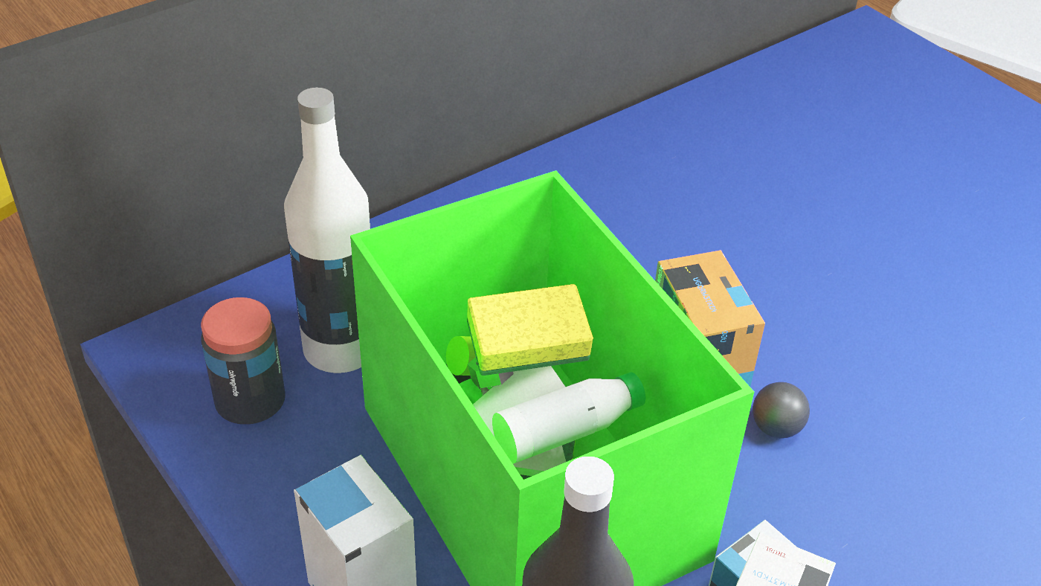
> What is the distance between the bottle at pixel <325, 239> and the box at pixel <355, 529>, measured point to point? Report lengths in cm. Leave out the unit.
28.8
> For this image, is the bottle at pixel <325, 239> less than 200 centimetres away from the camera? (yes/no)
Yes.
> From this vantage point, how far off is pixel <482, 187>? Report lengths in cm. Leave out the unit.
144.8
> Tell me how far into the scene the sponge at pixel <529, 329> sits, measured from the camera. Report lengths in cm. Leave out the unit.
102.9
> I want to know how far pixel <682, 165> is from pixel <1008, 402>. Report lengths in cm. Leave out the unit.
47.0
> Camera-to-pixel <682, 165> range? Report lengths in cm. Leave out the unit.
148.9
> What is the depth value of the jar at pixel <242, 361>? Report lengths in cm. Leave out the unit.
111.1
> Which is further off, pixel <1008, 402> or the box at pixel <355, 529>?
pixel <1008, 402>
